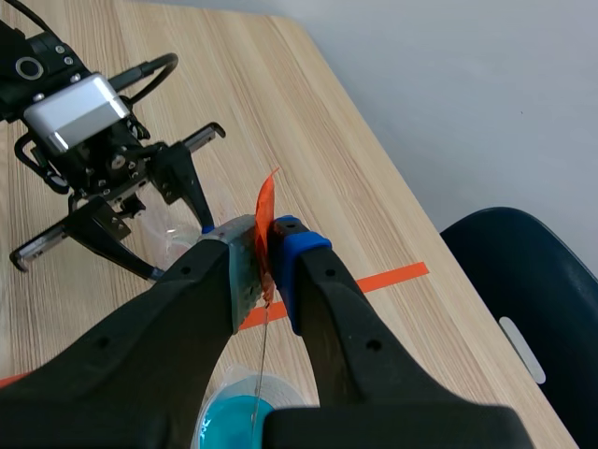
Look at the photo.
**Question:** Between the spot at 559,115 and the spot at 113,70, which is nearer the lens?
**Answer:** The spot at 113,70.

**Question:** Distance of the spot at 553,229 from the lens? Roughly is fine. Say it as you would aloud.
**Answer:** One hundred seventeen centimetres.

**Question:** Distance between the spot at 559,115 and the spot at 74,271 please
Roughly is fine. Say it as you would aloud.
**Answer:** One hundred five centimetres.

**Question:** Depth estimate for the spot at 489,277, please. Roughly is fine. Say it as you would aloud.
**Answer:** Sixty-one centimetres.

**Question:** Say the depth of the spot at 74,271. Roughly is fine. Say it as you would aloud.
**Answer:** Thirty-nine centimetres.

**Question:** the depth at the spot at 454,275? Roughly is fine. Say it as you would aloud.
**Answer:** Fifty-five centimetres.

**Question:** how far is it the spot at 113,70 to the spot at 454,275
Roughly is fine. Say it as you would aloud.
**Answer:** Sixty-two centimetres.

